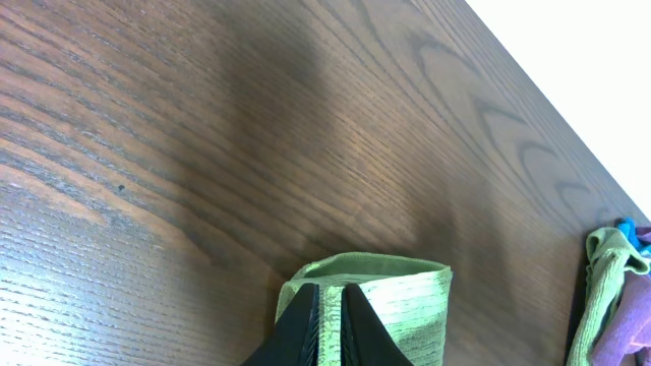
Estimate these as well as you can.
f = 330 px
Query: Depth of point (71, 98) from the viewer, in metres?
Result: 0.171 m.
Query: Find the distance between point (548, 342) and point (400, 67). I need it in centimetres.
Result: The distance is about 39.5 cm.
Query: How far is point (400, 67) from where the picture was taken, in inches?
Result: I'd say 11.9 in.
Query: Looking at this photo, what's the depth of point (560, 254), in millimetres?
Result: 448 mm, roughly.
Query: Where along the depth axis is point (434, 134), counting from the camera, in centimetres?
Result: That's 32.2 cm.
